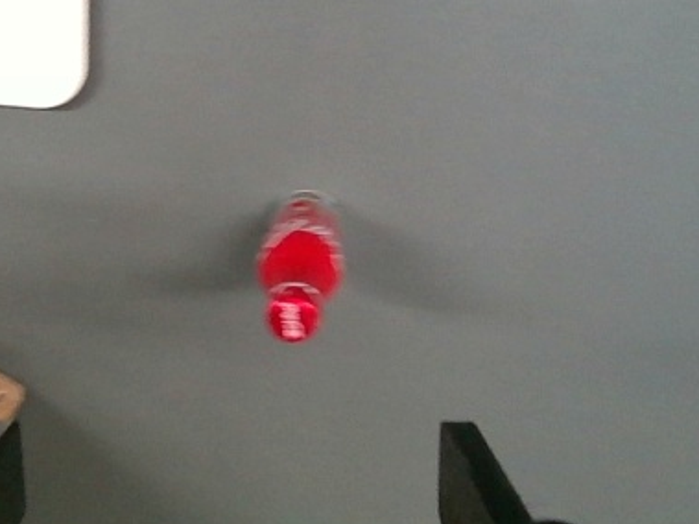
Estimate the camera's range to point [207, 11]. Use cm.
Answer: 50.6cm
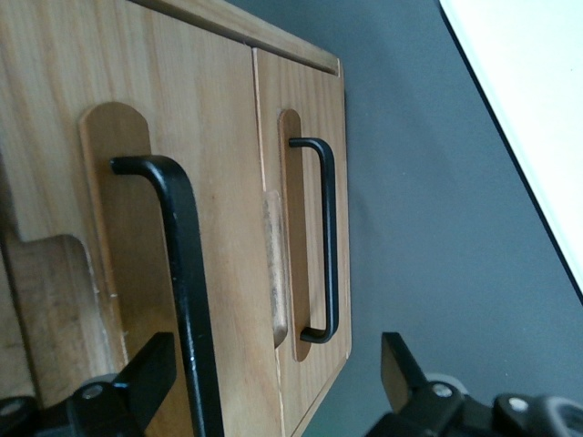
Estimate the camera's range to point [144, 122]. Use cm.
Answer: 15.6cm
